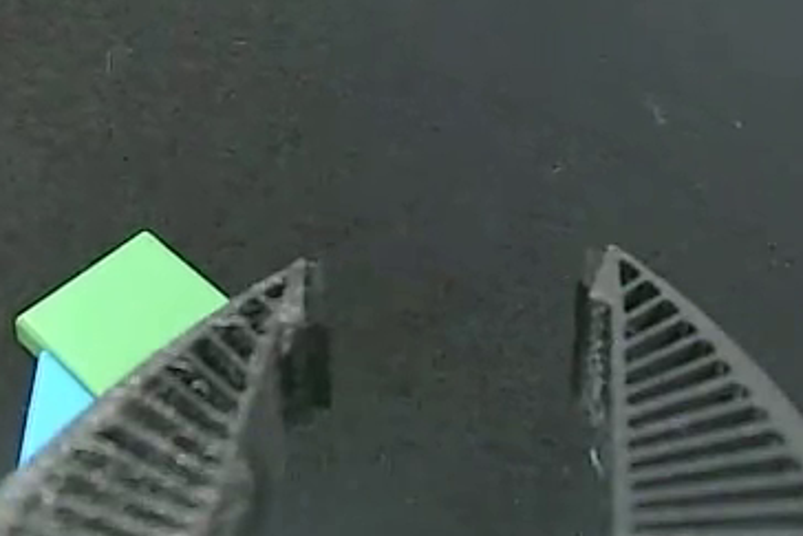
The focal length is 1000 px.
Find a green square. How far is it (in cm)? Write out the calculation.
Position in the image: (129, 303)
Edges: (58, 356), (186, 263)
Size in the image = √((186 - 58)² + (356 - 263)²) = 158 px
Real size ≈ 3.1 cm
Distance from the camera = focal length · real size / size in the image = 1000 · 3.1 / 158 = 19.6 cm
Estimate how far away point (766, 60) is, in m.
0.312
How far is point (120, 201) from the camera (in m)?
0.226
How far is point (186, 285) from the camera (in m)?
0.208
